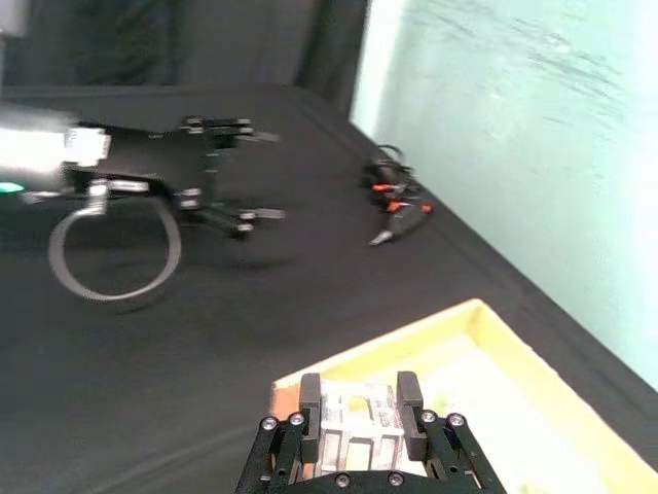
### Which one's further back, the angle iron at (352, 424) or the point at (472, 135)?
The point at (472, 135).

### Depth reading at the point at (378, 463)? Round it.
14 centimetres.

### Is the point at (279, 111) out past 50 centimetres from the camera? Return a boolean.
True

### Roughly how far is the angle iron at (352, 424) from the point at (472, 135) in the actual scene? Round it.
80 centimetres.

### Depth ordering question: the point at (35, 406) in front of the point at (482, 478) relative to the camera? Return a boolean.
False

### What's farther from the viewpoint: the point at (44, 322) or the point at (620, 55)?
The point at (620, 55).

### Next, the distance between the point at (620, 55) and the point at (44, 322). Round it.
77 centimetres.

